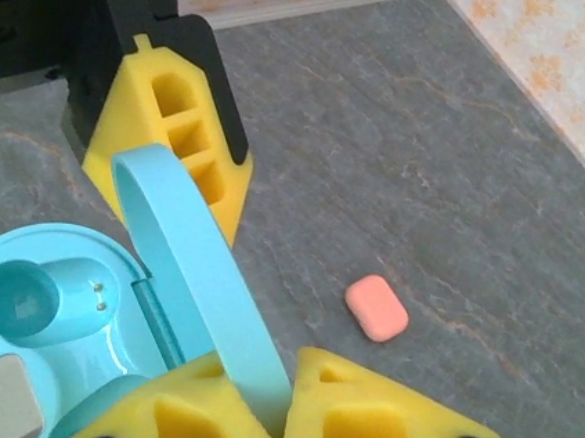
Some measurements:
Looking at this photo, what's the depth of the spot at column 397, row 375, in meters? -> 0.503
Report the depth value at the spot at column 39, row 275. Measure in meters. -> 0.107
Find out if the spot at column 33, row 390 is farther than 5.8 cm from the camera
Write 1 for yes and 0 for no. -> 1
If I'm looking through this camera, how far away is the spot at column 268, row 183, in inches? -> 22.9
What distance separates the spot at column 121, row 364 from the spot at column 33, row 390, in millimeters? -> 16
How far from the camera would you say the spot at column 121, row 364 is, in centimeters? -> 10.6
